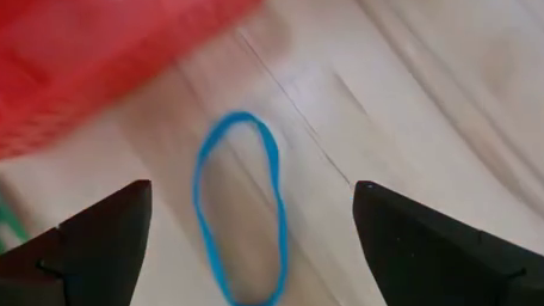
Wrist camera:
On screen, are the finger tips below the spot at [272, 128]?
yes

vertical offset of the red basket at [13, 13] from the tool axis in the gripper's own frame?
up: 43 mm

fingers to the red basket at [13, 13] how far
roughly 141 mm

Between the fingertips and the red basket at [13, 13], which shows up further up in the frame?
the red basket at [13, 13]

